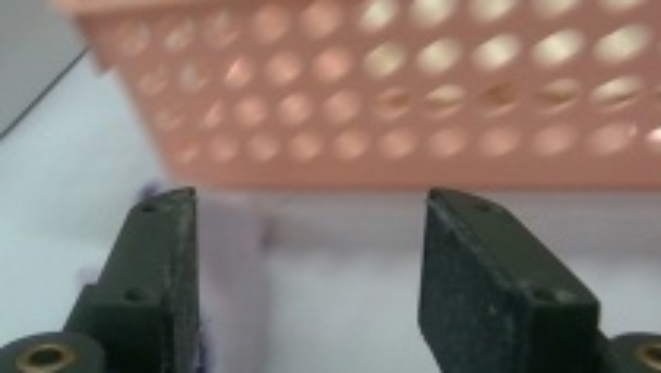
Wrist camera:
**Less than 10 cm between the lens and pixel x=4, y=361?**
Yes.

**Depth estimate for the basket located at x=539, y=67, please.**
It's roughly 18.9 cm from the lens.

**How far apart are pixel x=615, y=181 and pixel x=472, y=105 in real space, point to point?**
About 4.9 cm, straight-line.

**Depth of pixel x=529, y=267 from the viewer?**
8.2 cm, roughly.

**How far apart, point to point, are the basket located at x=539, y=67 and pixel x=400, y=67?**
About 3.6 cm apart.

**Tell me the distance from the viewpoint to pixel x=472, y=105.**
Maybe 20.2 cm.

